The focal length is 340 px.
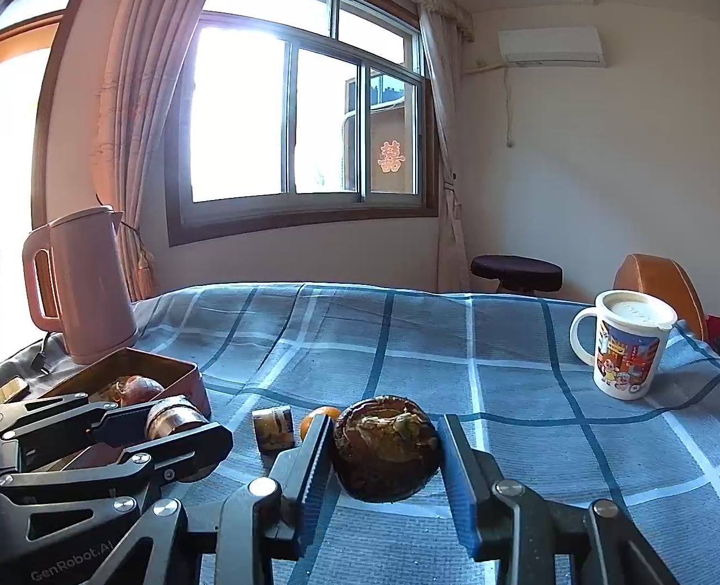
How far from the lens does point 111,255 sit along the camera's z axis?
414mm

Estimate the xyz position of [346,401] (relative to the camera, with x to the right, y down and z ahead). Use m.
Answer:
(-0.013, 0.102, 0.302)

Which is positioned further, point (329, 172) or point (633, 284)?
point (329, 172)

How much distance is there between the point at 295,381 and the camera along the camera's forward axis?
0.331 m

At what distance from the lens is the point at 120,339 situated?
422 mm

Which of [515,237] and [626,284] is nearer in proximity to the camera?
[626,284]

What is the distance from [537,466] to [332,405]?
187 mm

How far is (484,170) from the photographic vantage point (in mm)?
2337

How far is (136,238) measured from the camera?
94.0 centimetres

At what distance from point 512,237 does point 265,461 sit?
8.127ft

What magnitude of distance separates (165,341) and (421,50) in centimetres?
259.4

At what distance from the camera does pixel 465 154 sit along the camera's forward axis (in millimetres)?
2402

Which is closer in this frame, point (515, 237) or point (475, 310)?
point (475, 310)

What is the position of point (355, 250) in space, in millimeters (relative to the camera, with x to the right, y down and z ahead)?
(-28, -233, 1864)

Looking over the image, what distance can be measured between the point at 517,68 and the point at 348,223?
72.68 inches

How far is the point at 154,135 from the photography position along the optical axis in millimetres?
887

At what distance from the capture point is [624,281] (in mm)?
1162

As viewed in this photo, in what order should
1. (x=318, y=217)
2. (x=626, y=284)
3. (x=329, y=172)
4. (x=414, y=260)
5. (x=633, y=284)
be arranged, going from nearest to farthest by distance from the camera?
1. (x=633, y=284)
2. (x=626, y=284)
3. (x=318, y=217)
4. (x=329, y=172)
5. (x=414, y=260)

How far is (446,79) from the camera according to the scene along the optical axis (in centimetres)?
196.5

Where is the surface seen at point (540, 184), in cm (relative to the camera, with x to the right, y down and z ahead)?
(127.4, -82.4, 206.7)

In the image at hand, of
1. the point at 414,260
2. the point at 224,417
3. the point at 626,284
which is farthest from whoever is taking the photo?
the point at 414,260

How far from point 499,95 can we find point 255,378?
2.668 metres

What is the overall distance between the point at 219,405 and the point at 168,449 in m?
0.205
